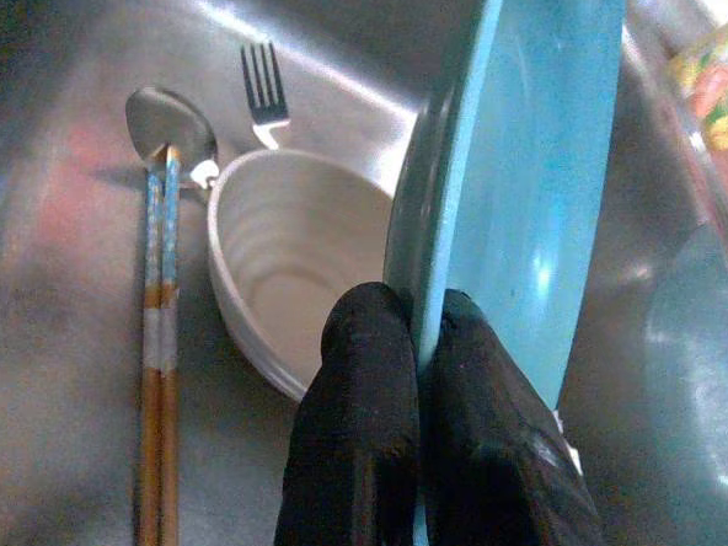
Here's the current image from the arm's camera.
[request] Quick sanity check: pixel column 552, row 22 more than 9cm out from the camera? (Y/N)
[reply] Y
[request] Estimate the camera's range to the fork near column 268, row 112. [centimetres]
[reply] 29.3cm
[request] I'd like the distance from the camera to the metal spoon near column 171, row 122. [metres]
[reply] 0.248m
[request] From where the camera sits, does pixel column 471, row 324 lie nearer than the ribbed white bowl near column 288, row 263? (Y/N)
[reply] Y
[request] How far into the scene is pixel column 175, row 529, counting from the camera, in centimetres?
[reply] 18.6cm
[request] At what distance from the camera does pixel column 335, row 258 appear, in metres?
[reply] 0.279m
